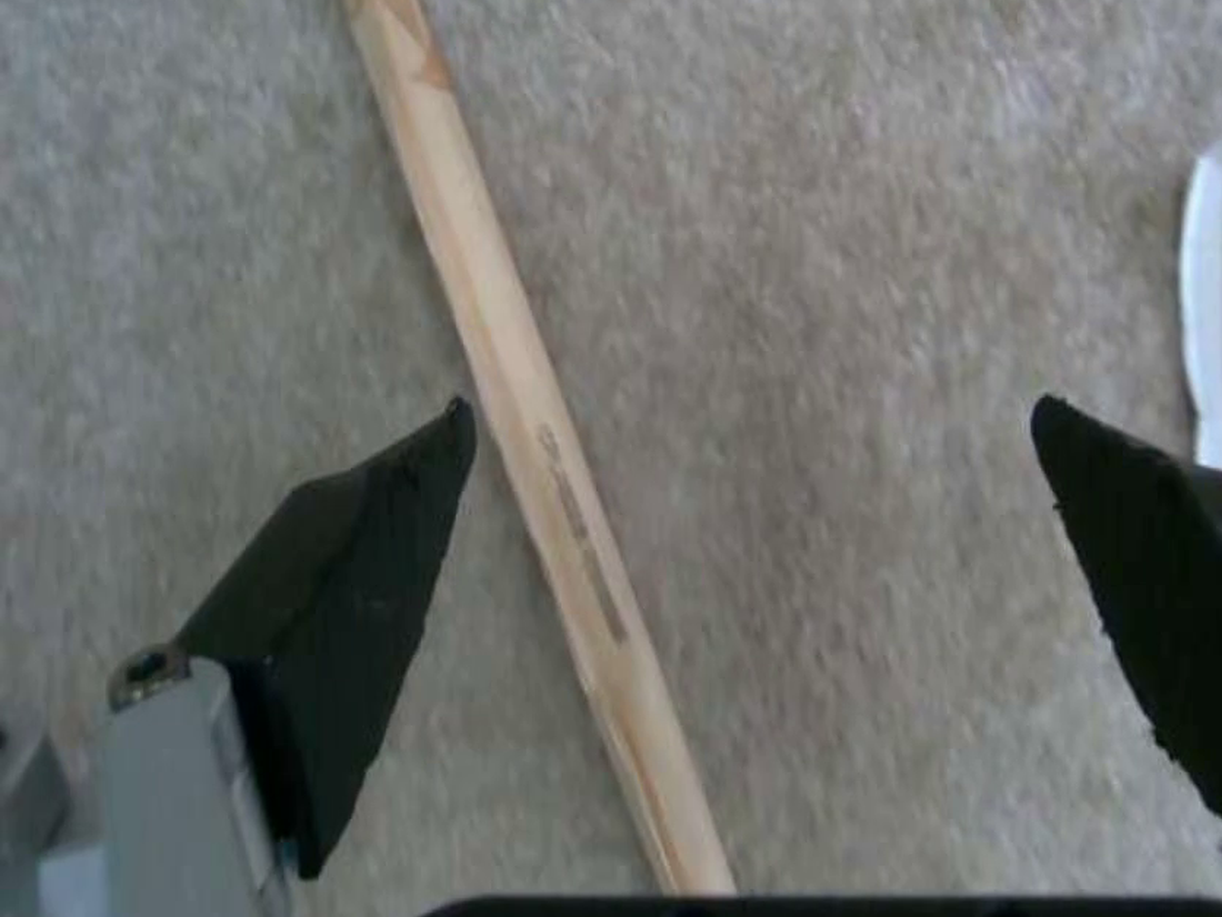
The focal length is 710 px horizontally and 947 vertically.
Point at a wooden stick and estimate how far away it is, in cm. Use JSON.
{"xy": [621, 676], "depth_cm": 14.3}
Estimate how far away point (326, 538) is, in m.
0.085
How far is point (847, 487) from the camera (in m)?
0.162
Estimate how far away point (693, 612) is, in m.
0.152
